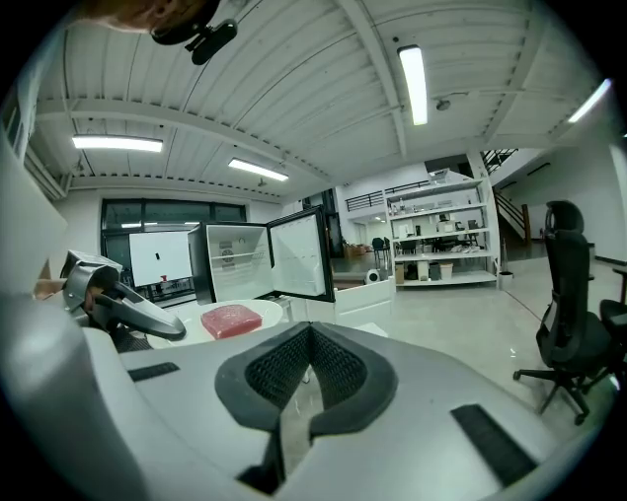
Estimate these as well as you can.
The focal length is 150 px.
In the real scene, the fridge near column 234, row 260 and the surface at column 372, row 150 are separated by 130 inches, point to point.
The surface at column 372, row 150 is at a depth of 106 inches.
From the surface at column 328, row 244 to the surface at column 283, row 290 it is 15 inches.
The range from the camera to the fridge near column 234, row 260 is 37 inches.
